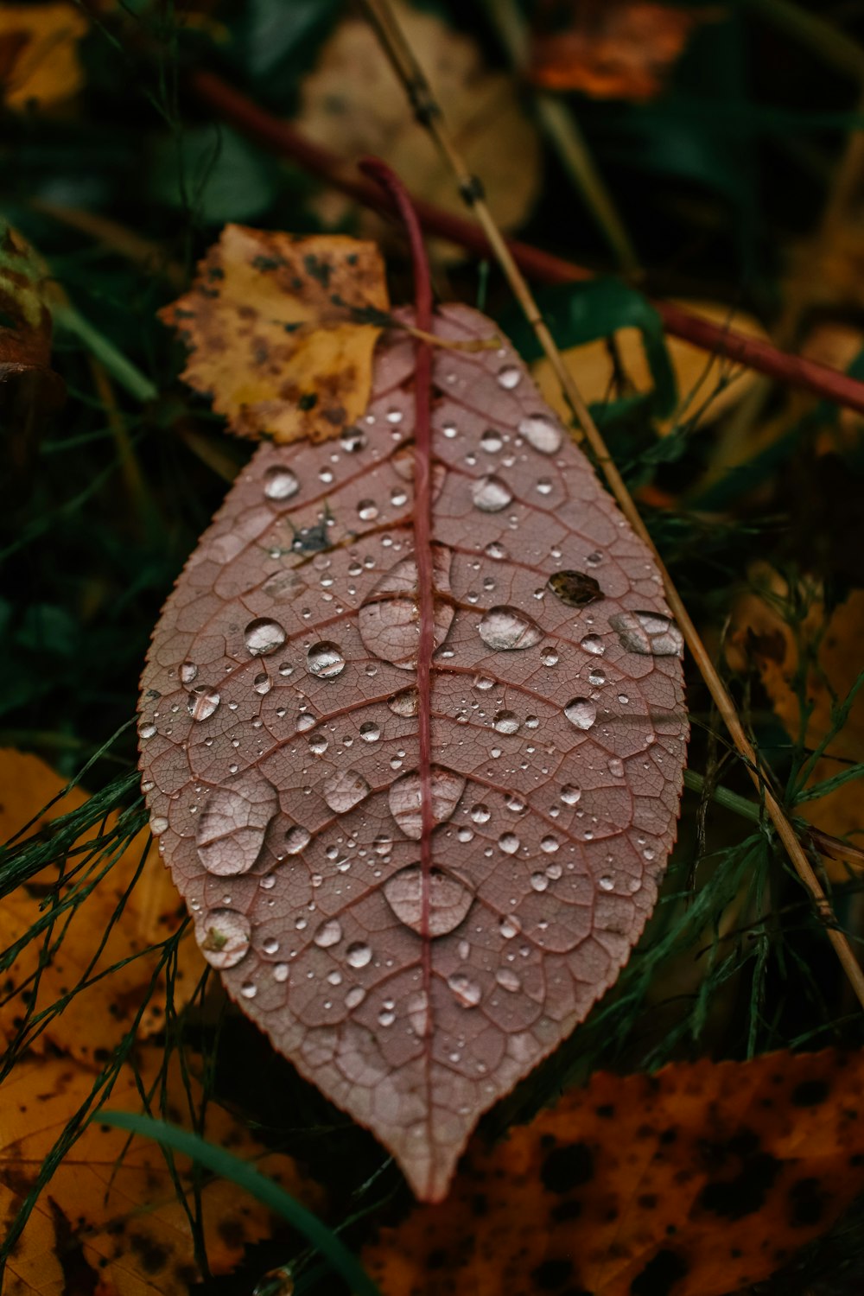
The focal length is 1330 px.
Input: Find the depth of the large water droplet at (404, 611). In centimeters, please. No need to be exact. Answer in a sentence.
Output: The large water droplet at (404, 611) sits 11 centimeters from the camera.
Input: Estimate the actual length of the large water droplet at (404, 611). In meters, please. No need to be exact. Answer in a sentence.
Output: Measured end to end, the large water droplet at (404, 611) is approximately 0.01 meters.
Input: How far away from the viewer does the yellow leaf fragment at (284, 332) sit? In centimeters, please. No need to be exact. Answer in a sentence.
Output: From the viewpoint of this photo, the yellow leaf fragment at (284, 332) is 12 centimeters away.
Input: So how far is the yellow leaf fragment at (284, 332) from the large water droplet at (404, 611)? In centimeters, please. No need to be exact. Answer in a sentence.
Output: A string stretched from the yellow leaf fragment at (284, 332) to the large water droplet at (404, 611) would measure 3 centimeters.
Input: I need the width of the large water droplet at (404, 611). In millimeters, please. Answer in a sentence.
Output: The real width of the large water droplet at (404, 611) is roughly 7 millimeters.
